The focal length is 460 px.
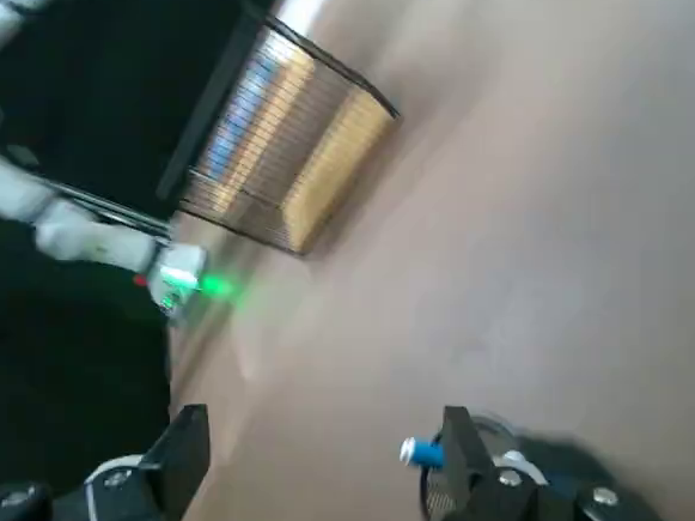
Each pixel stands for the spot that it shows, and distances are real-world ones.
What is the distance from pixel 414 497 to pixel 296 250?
458 millimetres

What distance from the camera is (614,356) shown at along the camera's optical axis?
327 millimetres

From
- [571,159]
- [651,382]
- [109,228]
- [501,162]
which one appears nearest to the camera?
[651,382]

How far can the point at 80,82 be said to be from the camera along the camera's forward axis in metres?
1.51

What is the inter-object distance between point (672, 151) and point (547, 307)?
14.9 cm

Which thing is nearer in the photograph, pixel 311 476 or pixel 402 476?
pixel 402 476

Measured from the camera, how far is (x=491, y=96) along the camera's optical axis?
1.724 feet

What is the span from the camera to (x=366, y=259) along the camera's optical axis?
631mm

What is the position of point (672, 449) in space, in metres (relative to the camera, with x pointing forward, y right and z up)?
(0.282, 0.200, -0.116)

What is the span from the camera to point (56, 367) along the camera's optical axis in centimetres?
100.2

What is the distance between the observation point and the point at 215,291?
112.5cm

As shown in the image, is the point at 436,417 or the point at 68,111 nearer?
the point at 436,417

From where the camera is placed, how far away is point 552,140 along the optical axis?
0.43m

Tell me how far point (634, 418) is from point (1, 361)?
3.611 ft

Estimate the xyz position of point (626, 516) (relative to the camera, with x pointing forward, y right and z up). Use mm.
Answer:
(87, 52, -48)

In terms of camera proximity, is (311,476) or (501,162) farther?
(311,476)

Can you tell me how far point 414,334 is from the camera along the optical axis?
50.4 cm

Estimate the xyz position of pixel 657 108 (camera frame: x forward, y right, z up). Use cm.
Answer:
(35.8, 24.5, 12.0)

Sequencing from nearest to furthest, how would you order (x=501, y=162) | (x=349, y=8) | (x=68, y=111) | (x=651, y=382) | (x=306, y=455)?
(x=651, y=382), (x=501, y=162), (x=306, y=455), (x=349, y=8), (x=68, y=111)

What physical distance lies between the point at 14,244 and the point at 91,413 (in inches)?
22.17

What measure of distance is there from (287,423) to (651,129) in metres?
0.56

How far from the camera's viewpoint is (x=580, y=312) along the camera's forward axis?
1.174 feet

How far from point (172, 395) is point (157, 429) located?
11.9 centimetres
